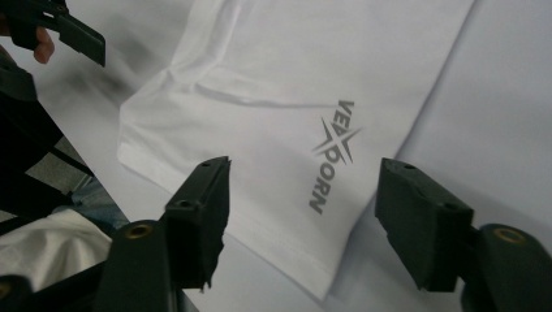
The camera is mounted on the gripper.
Estimate depth: the white boxer briefs at pixel column 306, row 83. Answer in centimeters. The depth is 18.4 centimetres.
closest to cam between the surface at column 310, row 187 and the surface at column 137, row 144? That's the surface at column 310, row 187.
As seen in the photo, which lies farther from the camera: the surface at column 228, row 129 or the surface at column 188, row 278? The surface at column 228, row 129 is farther.
Camera distance of the surface at column 159, row 74 in centimeters? About 24.9 centimetres from the camera.
What's the distance to the surface at column 526, row 199 from the camera position in centimeters? It's 11.8 centimetres away.
Say the depth of the surface at column 277, row 129. Answer in centimeters. Its depth is about 18.0 centimetres.
